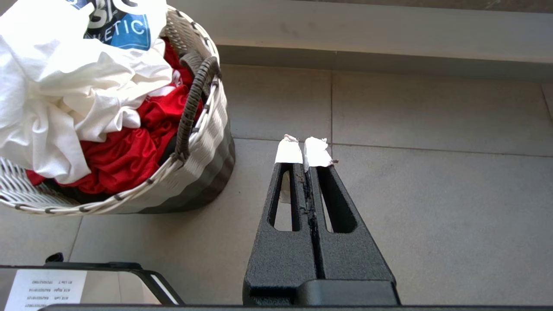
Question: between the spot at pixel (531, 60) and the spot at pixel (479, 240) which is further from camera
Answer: The spot at pixel (531, 60)

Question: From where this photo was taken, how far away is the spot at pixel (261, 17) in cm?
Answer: 64.7 centimetres

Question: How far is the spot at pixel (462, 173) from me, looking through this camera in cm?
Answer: 64.3 centimetres

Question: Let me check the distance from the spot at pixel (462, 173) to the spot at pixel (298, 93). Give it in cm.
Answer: 43.8 centimetres

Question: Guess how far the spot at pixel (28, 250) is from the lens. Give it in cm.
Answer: 62.5 centimetres

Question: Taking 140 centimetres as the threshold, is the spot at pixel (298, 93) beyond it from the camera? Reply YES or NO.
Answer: NO

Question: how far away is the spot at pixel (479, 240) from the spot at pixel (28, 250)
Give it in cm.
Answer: 100.2 centimetres

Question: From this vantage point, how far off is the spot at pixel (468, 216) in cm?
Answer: 61.4 centimetres

